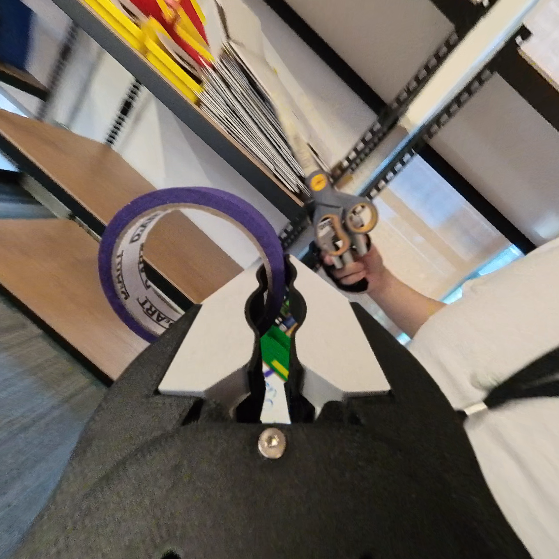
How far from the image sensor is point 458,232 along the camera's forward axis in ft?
3.97

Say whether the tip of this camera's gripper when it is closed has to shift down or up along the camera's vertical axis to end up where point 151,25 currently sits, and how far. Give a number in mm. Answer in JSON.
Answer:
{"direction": "up", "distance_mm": 750}

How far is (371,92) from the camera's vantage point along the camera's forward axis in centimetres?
110.7

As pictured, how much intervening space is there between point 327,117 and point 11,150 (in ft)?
4.33

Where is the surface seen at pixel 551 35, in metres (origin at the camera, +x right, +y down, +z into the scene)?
(0.922, -0.829, 0.796)

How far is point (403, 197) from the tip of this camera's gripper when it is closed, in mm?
1310

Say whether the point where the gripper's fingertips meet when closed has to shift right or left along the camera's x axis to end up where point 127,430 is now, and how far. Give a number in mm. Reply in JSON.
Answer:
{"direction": "left", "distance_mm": 36}

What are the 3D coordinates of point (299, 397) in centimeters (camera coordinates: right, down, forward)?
(1.7, 9.9, 19.7)

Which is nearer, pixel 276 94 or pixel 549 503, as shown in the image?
pixel 549 503

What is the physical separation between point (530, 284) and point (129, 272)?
0.36m

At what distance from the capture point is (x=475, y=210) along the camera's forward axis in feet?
3.84

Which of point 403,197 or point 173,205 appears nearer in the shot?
point 173,205

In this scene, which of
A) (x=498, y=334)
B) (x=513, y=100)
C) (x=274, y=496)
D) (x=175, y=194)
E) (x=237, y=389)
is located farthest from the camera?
(x=513, y=100)

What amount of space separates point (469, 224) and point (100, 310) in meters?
1.96

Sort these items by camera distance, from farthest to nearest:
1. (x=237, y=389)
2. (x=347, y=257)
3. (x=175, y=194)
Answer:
1. (x=347, y=257)
2. (x=175, y=194)
3. (x=237, y=389)

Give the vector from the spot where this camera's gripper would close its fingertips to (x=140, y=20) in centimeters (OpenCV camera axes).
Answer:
(-48.9, -89.7, 67.4)

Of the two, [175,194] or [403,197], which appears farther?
[403,197]

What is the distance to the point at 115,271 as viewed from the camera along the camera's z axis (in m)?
0.12

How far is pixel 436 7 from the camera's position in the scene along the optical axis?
0.58m

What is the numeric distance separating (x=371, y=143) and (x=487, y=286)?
0.55 metres

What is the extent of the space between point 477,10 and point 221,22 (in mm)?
620

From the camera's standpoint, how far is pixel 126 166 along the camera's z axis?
1377mm

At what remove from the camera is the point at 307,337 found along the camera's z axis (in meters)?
0.08

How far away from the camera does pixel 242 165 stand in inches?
28.82

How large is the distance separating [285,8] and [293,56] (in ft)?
0.57

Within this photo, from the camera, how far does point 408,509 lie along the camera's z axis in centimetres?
4.1

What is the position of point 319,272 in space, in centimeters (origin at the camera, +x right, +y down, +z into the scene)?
(15.9, -2.9, 92.9)
